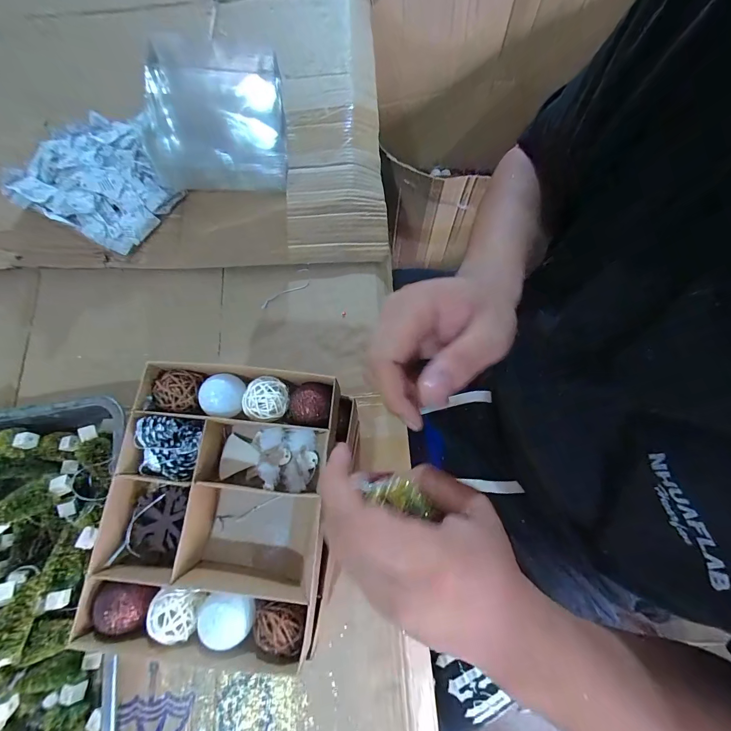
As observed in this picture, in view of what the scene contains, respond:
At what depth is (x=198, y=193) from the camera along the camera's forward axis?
494 mm

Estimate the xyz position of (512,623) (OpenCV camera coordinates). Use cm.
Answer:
(7.7, 13.5, 18.0)

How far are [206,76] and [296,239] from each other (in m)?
0.289

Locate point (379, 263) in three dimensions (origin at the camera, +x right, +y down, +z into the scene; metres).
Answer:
(0.019, -0.147, 0.497)

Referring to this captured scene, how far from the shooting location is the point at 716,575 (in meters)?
0.198

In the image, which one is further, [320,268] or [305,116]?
[305,116]

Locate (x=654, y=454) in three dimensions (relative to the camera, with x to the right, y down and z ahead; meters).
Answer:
(0.185, 0.057, 0.221)

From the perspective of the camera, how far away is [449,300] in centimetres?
20.4

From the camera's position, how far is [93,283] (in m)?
0.476

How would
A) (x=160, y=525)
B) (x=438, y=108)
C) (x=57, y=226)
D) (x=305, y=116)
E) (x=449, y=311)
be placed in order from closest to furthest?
(x=449, y=311) → (x=160, y=525) → (x=57, y=226) → (x=305, y=116) → (x=438, y=108)

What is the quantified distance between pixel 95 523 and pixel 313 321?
330 millimetres

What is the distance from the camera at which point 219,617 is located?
0.797 ft

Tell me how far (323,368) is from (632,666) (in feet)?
1.235

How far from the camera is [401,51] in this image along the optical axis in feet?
2.980

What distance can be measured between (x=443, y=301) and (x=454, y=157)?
129.6 centimetres

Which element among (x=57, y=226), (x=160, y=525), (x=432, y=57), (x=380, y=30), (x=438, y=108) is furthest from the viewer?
(x=438, y=108)

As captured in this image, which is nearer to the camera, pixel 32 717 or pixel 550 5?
pixel 32 717

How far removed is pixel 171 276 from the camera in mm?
488

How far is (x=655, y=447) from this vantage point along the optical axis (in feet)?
0.730

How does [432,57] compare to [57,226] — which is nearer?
[57,226]

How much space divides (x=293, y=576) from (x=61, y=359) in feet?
1.439

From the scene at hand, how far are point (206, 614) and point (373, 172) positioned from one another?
22.20 inches

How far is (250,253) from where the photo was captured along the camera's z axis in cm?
48.6
